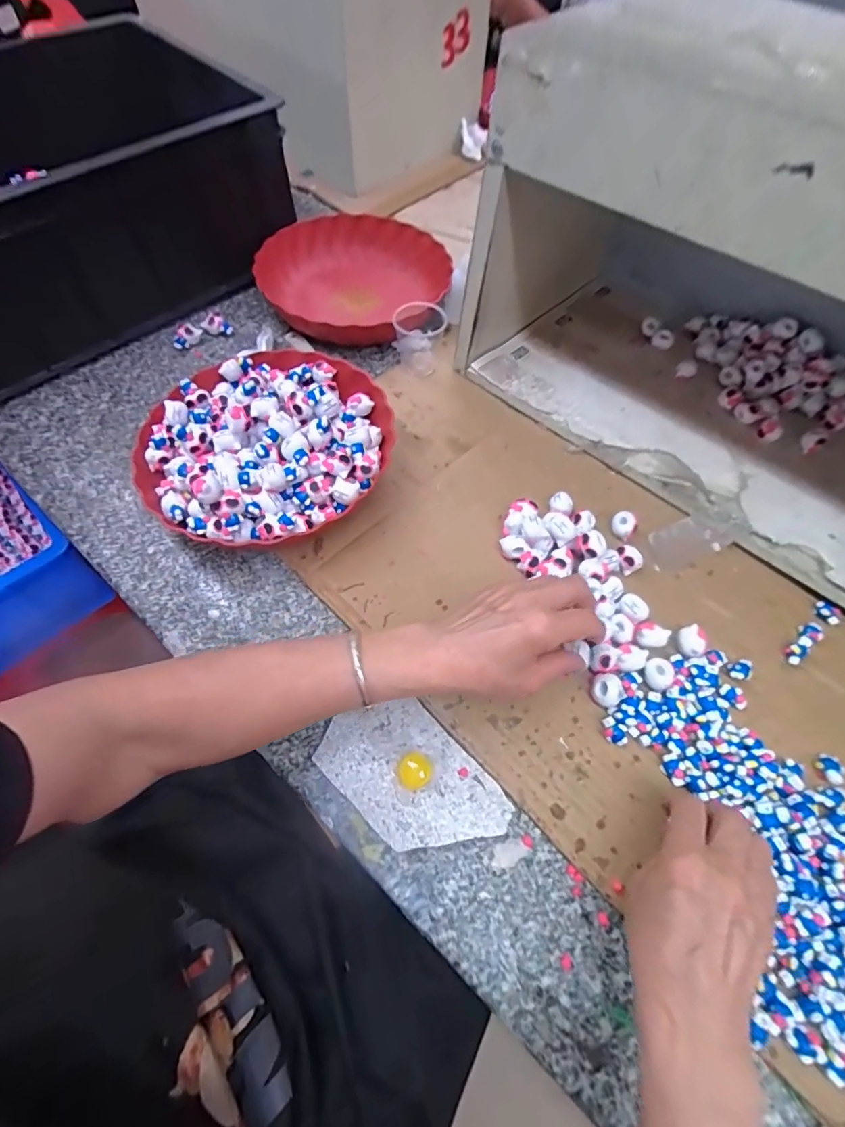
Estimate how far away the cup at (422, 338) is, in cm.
55.4
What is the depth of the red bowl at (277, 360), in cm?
46.7
